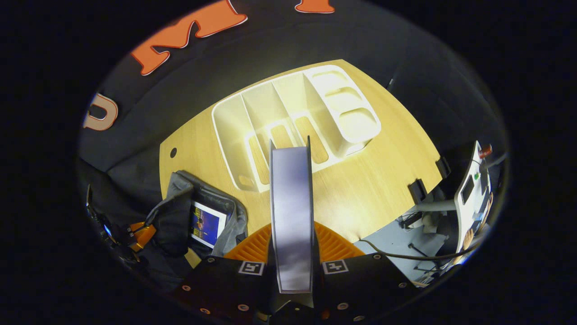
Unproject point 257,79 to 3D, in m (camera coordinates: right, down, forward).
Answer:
(-0.138, -0.419, 0.500)

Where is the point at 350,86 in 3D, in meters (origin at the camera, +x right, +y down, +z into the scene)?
(0.136, -0.205, 0.261)

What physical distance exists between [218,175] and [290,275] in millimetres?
420

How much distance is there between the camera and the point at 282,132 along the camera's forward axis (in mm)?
428

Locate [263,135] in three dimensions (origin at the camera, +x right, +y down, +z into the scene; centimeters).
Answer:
(-8.1, -10.8, 42.6)

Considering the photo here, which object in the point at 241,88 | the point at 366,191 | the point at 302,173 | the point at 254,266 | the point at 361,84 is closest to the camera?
the point at 254,266

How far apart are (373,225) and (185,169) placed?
0.693 m

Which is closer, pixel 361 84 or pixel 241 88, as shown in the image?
pixel 361 84

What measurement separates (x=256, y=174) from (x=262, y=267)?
35.7 cm

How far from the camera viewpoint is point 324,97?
0.263m

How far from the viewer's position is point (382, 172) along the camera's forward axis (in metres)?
0.336

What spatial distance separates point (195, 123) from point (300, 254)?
0.694 m

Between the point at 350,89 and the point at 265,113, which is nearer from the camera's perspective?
the point at 350,89

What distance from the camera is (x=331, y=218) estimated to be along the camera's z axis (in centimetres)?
33.6

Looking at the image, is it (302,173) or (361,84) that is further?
(361,84)

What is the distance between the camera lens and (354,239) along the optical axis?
307 mm

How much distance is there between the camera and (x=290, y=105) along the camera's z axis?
380 millimetres

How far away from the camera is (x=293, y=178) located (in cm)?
11.7

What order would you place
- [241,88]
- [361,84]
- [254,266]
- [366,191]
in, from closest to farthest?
[254,266]
[366,191]
[361,84]
[241,88]

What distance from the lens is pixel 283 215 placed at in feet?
0.367

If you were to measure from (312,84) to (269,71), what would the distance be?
13.44 inches

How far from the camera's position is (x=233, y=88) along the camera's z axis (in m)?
0.495

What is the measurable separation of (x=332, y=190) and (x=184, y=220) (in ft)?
1.543
